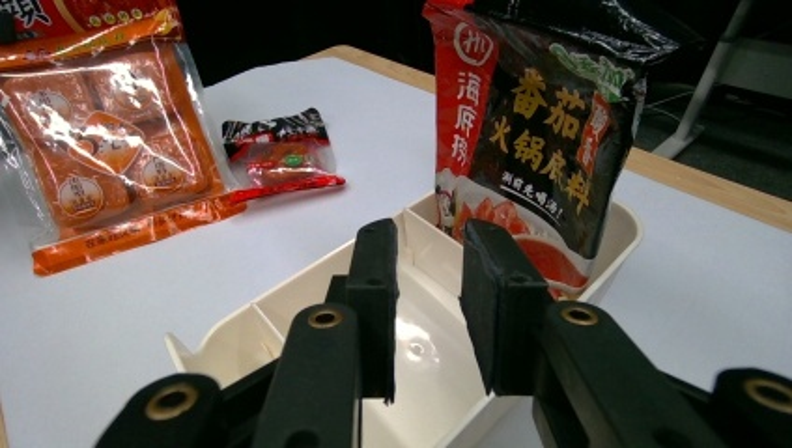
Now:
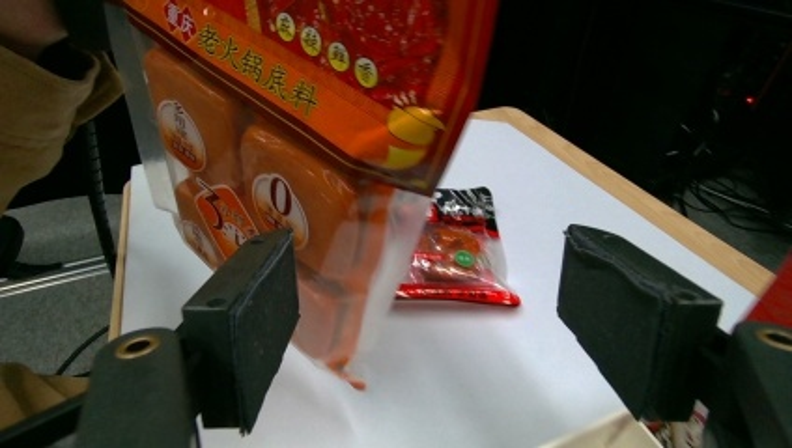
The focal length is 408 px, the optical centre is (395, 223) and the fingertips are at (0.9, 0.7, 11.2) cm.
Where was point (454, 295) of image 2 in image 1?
[288, 188]
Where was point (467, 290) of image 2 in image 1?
[298, 182]
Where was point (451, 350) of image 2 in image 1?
[293, 229]
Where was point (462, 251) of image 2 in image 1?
[291, 155]
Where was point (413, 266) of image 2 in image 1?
[248, 173]
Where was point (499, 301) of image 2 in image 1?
[326, 183]
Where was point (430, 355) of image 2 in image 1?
[275, 237]
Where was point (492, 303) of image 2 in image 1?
[320, 186]
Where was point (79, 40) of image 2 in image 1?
out of view
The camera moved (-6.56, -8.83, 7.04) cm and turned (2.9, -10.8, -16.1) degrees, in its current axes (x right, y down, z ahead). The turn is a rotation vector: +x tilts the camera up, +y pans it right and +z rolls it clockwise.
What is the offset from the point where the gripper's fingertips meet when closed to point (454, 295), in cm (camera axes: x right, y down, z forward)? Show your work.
Same point in image 1: (288, 188)
Lens distortion: small
With the camera's turn undone = (288, 188) rotated by (-2.9, 10.8, 16.1) degrees = (377, 192)
Disparity in y = 192 − 295 = -103 px
Pixels from centre = 192 − 223 = -31 px
Depth = (focal length × move down − pixels from centre × move ahead) ÷ disparity = (408 × (-8.83) − (-31) × 7.04) ÷ (-103) = (-3602.64 − (-218.24)) ÷ (-103) = -3384.4 ÷ (-103) = 32.9 cm
Right of the camera = (x − centre x) × depth ÷ focal length = (454 − 395) × 32.9 ÷ 408 = 4.8 cm
Down from the camera = (y − centre y) × depth ÷ focal length = (295 − 223) × 32.9 ÷ 408 = 5.8 cm
From the fingertips = (right, down, depth) − fingertips = (4.8, 5.8, 32.9) − (0.9, 0.7, 11.2) = (3.9, 5.1, 21.7) cm
If I closed now, would that point be between the fingertips? no
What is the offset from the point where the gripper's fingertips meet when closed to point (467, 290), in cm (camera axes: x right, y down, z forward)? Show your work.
Same point in image 1: (298, 182)
Lens distortion: small
With the camera's turn undone = (298, 182) rotated by (-2.9, 10.8, 16.1) degrees = (388, 189)
Disparity in y = 189 − 290 = -101 px
Pixels from centre = 189 − 223 = -34 px
Depth = (focal length × move down − pixels from centre × move ahead) ÷ disparity = (408 × (-8.83) − (-34) × 7.04) ÷ (-101) = (-3602.64 − (-239.36)) ÷ (-101) = -3363.28 ÷ (-101) = 33.3 cm
Right of the camera = (x − centre x) × depth ÷ focal length = (467 − 395) × 33.3 ÷ 408 = 5.9 cm
Down from the camera = (y − centre y) × depth ÷ focal length = (290 − 223) × 33.3 ÷ 408 = 5.5 cm
From the fingertips = (right, down, depth) − fingertips = (5.9, 5.5, 33.3) − (0.9, 0.7, 11.2) = (5.0, 4.8, 22.1) cm
If I closed now, would that point be between the fingertips? no
